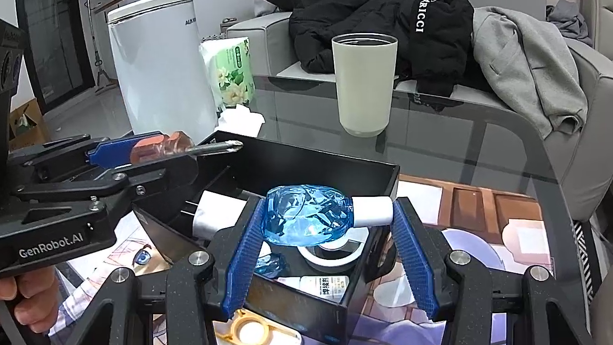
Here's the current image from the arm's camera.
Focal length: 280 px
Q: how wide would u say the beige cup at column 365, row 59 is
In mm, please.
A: 73 millimeters
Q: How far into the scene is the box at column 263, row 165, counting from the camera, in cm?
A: 25.7 centimeters
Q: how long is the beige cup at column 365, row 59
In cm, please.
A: 14.7 centimeters
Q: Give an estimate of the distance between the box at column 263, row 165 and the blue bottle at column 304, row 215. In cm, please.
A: 15.3 centimeters
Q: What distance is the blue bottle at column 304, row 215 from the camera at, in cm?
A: 11.2 centimeters
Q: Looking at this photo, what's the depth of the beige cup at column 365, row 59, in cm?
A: 32.4 centimeters
